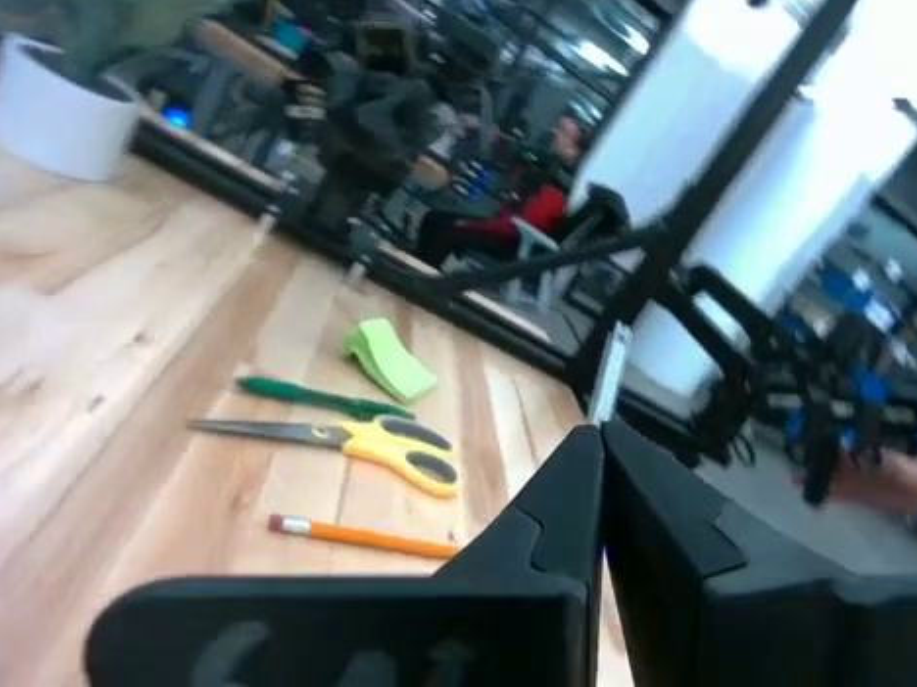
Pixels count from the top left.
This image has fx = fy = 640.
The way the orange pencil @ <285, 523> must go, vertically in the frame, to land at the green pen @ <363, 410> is up.
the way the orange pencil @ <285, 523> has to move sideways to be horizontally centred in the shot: right.
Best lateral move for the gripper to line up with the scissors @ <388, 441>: left.
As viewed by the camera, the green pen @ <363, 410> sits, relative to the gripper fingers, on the left.
